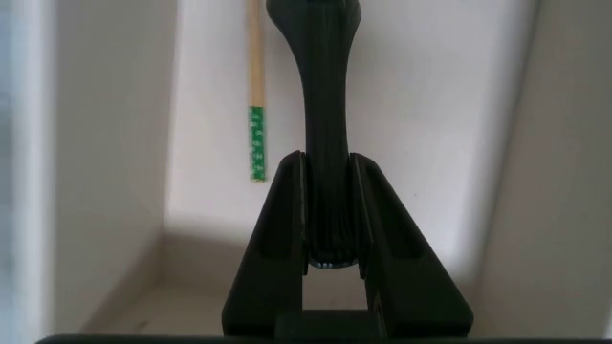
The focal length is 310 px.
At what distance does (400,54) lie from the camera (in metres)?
0.294

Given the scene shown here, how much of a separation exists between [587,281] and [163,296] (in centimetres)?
33.8

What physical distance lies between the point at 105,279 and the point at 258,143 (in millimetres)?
176

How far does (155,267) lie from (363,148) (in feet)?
0.808

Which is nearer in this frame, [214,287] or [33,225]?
[33,225]

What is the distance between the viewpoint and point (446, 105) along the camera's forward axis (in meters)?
0.295

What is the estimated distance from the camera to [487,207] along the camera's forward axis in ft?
0.977

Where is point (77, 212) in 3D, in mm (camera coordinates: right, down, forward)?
(-158, 29, 217)

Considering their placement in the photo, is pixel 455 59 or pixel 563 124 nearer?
pixel 563 124

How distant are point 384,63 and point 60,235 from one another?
29.4cm

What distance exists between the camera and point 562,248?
0.207 meters

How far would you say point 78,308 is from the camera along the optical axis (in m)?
0.230

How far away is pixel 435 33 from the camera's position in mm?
288

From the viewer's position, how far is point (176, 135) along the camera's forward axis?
32.2 cm

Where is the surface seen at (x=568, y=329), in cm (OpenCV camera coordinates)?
(16.8, 10.0, 19.6)

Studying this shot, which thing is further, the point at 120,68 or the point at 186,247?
the point at 186,247

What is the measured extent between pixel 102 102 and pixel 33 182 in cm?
7.0

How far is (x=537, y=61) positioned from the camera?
0.248m

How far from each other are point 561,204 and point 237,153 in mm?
271

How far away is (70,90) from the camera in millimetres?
196

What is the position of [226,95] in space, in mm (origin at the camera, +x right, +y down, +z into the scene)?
(-78, -77, 313)
